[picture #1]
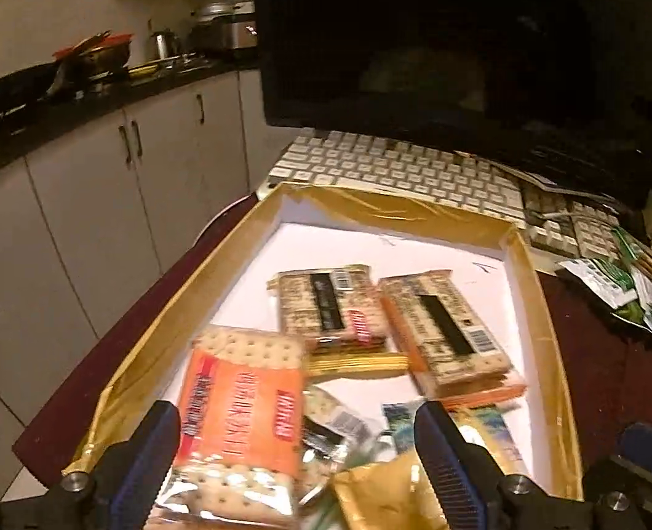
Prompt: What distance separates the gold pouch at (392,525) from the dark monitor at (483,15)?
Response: roughly 0.454 metres

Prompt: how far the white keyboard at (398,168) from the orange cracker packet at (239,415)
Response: roughly 0.328 metres

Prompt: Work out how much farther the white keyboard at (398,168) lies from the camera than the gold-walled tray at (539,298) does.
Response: roughly 0.175 metres

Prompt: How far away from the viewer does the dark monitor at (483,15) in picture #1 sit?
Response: roughly 0.325 metres

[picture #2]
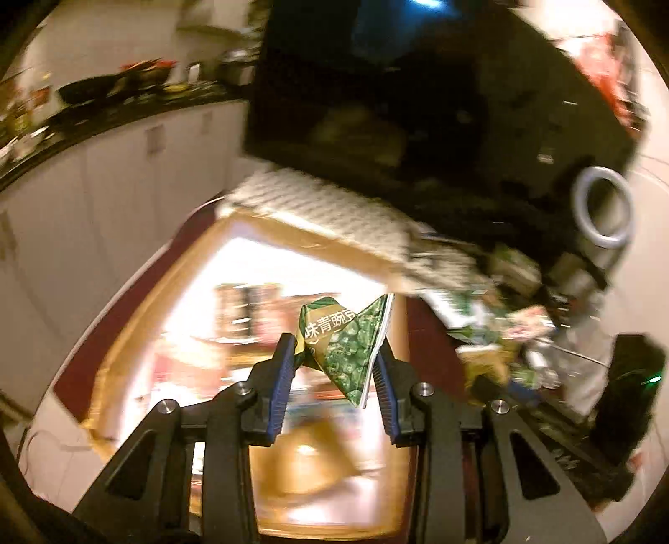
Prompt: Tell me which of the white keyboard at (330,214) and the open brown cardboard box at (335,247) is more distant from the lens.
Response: the white keyboard

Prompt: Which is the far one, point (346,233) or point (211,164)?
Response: point (211,164)

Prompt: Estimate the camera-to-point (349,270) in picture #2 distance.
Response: roughly 0.348 metres

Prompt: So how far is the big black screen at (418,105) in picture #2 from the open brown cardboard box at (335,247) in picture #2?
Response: roughly 0.255 metres

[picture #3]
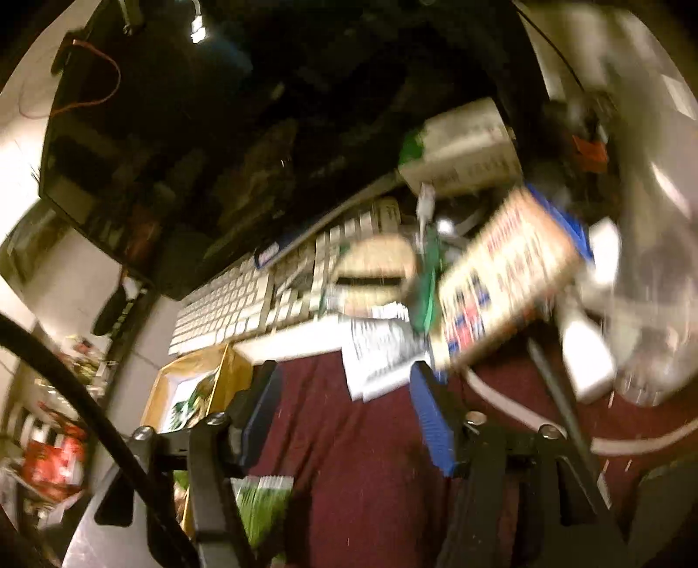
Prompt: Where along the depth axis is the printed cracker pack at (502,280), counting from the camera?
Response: roughly 0.121 metres

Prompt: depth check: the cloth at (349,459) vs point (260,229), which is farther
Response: point (260,229)

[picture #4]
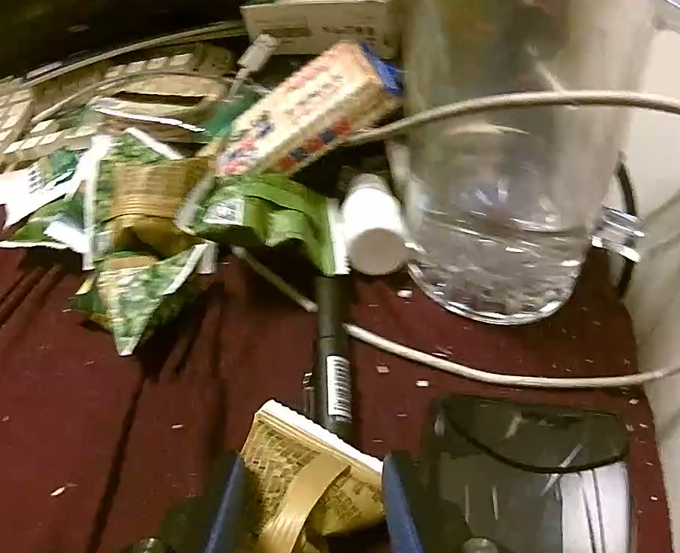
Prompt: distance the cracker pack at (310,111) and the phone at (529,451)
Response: roughly 0.154 metres

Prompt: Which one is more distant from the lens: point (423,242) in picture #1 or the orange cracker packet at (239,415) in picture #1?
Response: point (423,242) in picture #1

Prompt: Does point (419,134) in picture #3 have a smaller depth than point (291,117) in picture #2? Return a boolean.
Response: true

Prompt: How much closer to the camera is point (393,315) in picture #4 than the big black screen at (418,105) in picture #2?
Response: 0.129 metres

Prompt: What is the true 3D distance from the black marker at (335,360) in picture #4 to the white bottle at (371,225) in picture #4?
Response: roughly 0.056 metres

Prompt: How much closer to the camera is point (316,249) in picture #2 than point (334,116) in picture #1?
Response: 0.117 metres

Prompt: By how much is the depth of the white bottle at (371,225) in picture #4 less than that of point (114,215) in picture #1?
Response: 0.814 metres

